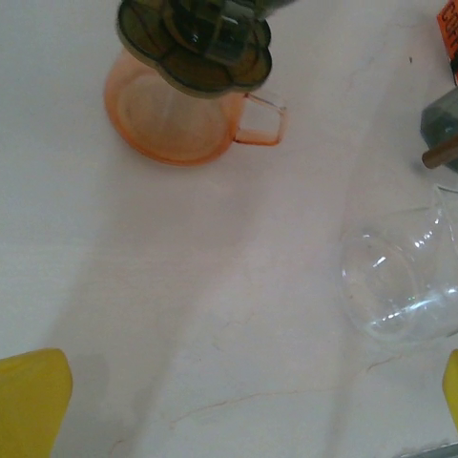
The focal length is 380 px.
When rendering a z-buffer whose values increase with distance from the camera, which has the larger value, the dark dripper located at (196, 40) or the orange server located at (175, 115)?

the orange server

In an image editor, if I drag the orange server located at (175, 115) horizontally until it overlaps the gripper, which direction, left or right, do I drag?

right

Suppose you skip the orange server located at (175, 115) except when it is nearer the camera than the dark dripper located at (196, 40). Do you skip the orange server located at (175, 115)?

yes

